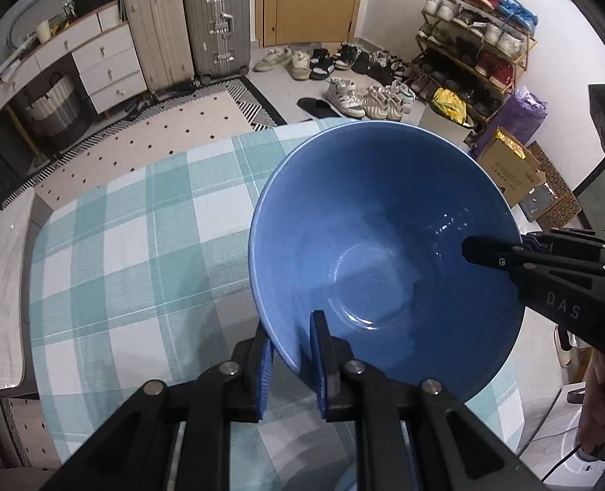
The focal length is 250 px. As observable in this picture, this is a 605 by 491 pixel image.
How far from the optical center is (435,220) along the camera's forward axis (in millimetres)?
174

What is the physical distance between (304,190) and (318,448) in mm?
254

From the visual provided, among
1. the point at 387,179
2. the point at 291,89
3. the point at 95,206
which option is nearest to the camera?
the point at 387,179

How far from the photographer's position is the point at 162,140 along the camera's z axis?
0.985 meters

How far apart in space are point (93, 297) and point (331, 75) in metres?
1.679

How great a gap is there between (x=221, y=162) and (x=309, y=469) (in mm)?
424

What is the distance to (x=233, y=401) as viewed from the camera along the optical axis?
0.211ft

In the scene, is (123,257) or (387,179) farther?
(123,257)

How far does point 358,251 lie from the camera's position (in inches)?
7.58

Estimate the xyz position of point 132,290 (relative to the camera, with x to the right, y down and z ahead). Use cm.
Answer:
(-21.1, 5.5, 25.7)

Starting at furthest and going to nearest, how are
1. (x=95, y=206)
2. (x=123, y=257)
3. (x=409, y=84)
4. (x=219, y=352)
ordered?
1. (x=409, y=84)
2. (x=95, y=206)
3. (x=123, y=257)
4. (x=219, y=352)

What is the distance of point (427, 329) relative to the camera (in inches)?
6.52

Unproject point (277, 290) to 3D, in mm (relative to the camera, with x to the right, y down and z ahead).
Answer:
(-12, 22, 119)

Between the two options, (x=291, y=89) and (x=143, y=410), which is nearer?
(x=143, y=410)

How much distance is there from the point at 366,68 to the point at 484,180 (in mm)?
1784

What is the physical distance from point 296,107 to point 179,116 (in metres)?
0.614

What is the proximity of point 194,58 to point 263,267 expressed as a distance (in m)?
1.570

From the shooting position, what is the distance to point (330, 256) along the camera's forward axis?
18.2 centimetres

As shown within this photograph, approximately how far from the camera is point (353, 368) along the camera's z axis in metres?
0.077

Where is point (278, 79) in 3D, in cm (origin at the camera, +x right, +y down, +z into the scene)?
(-13.3, -101.9, 128.7)

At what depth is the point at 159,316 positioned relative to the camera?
0.816 feet

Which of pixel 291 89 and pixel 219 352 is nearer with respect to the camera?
pixel 219 352

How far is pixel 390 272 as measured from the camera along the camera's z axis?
19.2 cm
